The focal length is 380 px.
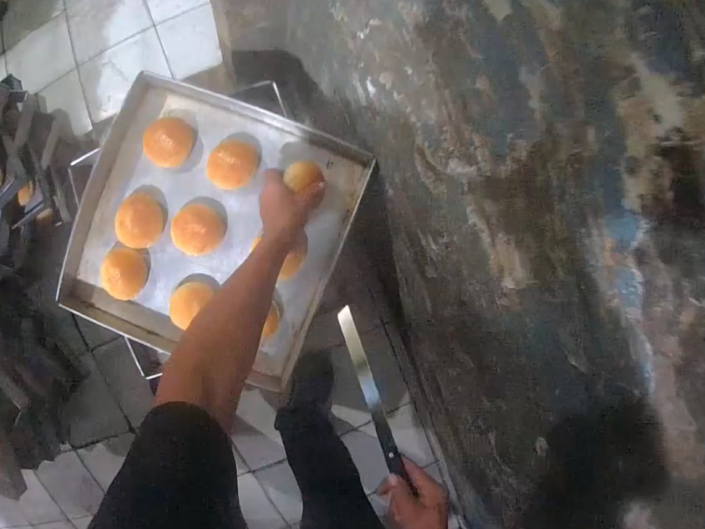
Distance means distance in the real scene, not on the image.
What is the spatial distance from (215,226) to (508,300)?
48.4 cm

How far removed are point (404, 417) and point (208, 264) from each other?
0.932 m

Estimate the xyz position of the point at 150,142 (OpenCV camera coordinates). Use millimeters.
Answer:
(-344, -213, 560)

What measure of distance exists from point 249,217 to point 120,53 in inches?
34.74

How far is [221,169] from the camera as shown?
1.965 ft

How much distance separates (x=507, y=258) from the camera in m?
0.401

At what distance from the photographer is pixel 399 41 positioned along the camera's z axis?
38.9 cm

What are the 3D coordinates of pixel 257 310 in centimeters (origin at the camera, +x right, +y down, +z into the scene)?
(-10.6, 5.2, 41.3)

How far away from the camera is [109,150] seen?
1.851 feet

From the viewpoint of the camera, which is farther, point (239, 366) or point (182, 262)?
point (182, 262)

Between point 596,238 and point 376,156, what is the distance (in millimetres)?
441

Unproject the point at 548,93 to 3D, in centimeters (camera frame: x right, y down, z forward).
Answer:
(14.9, -12.7, 23.5)

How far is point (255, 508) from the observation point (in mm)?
1126

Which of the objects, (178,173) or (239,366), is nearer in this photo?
(239,366)

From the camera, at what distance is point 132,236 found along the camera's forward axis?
57.3cm

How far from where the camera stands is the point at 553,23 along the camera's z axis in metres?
0.193

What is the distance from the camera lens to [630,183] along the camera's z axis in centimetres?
20.0

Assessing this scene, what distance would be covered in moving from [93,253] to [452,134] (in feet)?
2.131

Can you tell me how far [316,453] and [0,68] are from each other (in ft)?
5.191

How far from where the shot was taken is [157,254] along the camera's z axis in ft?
2.084
